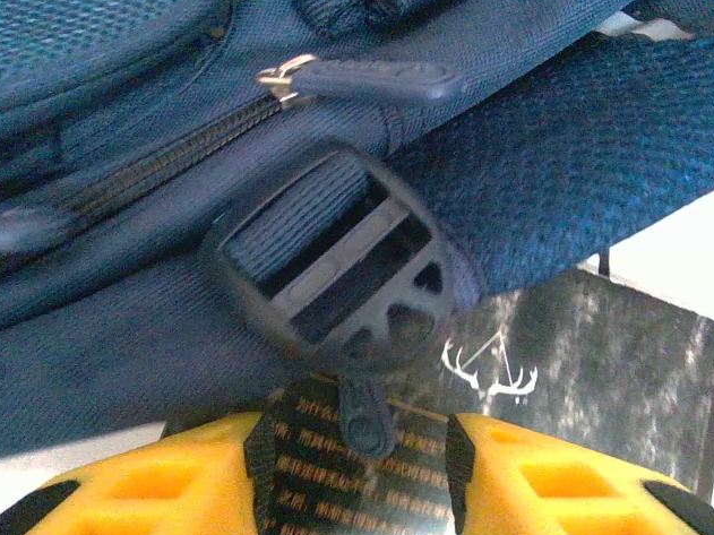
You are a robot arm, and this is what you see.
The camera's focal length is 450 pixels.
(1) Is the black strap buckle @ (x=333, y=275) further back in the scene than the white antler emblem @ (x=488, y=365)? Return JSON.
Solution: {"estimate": false}
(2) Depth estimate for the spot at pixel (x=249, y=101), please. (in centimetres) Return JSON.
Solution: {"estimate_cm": 8.7}
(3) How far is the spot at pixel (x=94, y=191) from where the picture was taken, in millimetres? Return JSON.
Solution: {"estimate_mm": 80}
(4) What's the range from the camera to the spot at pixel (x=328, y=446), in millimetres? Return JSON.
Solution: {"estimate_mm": 116}
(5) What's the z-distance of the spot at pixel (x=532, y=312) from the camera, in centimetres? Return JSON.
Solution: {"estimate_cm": 13.1}
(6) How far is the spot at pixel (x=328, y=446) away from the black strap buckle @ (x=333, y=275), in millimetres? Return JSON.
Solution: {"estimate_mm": 63}
